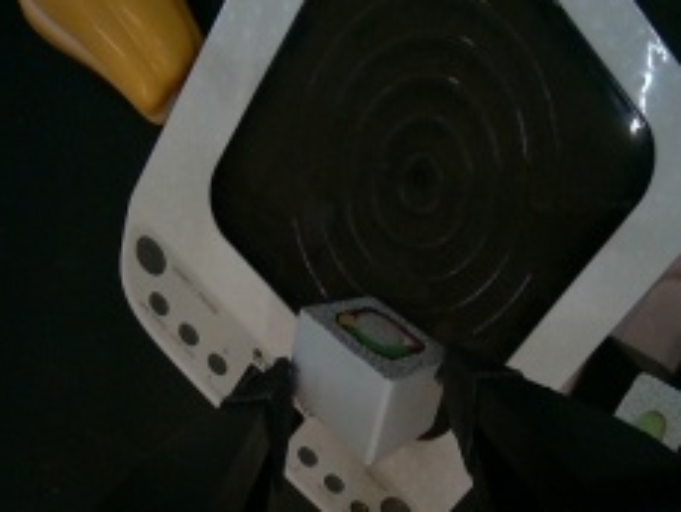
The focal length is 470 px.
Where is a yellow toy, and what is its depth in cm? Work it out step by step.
Location: (99, 13)
Edges: (37, 31), (200, 31)
Size in pixels = 200 − 37 = 163 px
True size ≈ 5.9 cm
Depth = focal length × true size ÷ size in pixels = 470 × 5.9 ÷ 163 = 17.0 cm
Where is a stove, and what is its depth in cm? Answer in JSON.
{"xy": [206, 141], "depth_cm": 18.8}
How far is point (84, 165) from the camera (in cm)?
21.1
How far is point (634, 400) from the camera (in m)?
0.181
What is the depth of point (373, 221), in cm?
19.1
